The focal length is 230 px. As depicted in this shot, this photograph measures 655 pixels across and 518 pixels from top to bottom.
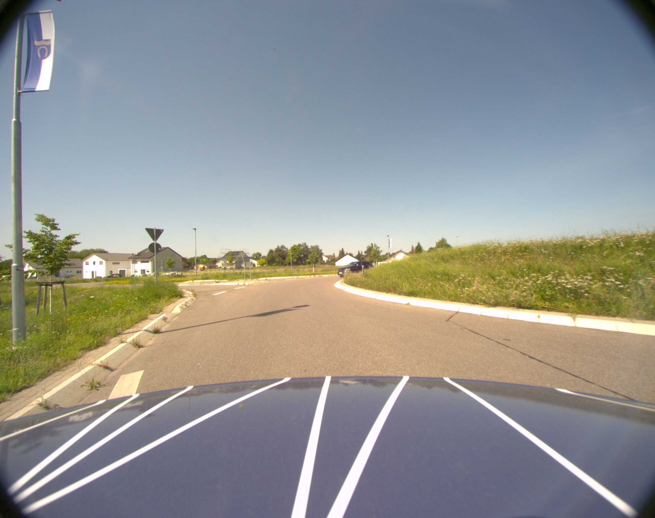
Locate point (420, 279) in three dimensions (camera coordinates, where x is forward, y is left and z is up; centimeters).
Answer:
(925, -367, -73)

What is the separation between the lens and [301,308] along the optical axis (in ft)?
26.1

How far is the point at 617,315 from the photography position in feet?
14.9

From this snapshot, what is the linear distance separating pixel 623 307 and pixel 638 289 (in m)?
0.87

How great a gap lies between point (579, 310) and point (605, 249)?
4.66m

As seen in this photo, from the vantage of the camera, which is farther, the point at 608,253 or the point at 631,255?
the point at 608,253

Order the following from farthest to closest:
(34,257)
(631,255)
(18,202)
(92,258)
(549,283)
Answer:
(92,258) → (34,257) → (631,255) → (549,283) → (18,202)

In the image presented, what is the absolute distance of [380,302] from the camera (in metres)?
8.23

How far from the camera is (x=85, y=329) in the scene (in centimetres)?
552

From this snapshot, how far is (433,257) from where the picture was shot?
13910 millimetres

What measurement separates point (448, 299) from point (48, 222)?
51.1 feet

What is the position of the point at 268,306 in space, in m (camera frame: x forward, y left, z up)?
(8.71, 2.27, -1.69)

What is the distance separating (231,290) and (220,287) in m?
4.21

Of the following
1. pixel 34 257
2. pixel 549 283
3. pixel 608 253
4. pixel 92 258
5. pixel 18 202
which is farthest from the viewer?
pixel 92 258

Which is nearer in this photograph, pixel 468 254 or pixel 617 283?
pixel 617 283

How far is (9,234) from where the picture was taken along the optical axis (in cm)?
386

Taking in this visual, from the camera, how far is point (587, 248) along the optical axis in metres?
8.02

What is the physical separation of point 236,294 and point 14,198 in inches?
366

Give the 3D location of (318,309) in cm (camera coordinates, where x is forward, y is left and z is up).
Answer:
(777, 36, -161)

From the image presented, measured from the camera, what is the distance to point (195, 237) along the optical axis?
96.1ft

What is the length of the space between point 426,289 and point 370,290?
97.8 inches

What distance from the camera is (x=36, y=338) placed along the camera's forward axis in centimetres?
440

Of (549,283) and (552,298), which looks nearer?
(552,298)
